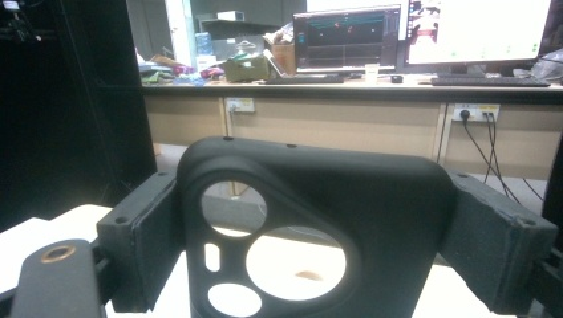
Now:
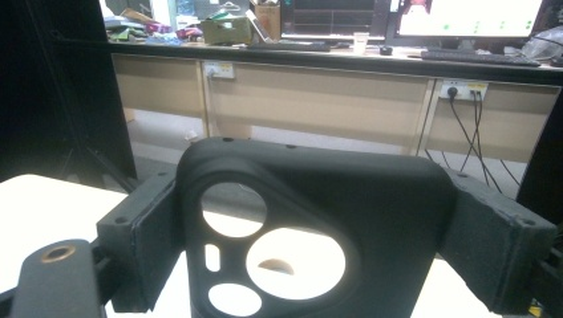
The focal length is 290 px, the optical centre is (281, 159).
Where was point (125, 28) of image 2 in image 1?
[155, 72]
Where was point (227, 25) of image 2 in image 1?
[247, 64]
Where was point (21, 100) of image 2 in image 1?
[68, 140]
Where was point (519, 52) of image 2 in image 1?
[528, 73]
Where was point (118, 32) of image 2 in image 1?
[149, 75]
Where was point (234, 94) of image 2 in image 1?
[254, 126]
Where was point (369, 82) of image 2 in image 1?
[383, 109]
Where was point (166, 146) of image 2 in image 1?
hidden
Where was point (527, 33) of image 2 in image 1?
[534, 55]
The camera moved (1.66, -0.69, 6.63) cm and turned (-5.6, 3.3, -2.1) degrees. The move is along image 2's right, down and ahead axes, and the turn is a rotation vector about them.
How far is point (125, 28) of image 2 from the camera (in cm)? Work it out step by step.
In image 1: (155, 72)
Lens distortion: small
Without the rotation = (155, 72) rotated by (5.6, -3.3, 2.1) degrees = (134, 32)
Disparity in x = 134 - 125 = 9 px, too small to triangulate
Depth ~ 169.1 cm
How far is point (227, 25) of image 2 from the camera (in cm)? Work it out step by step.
In image 1: (247, 64)
Lens distortion: small
Without the rotation = (247, 64) rotated by (5.6, -3.3, 2.1) degrees = (232, 29)
Disparity in x = 232 - 227 = 5 px, too small to triangulate
Depth ~ 155.7 cm
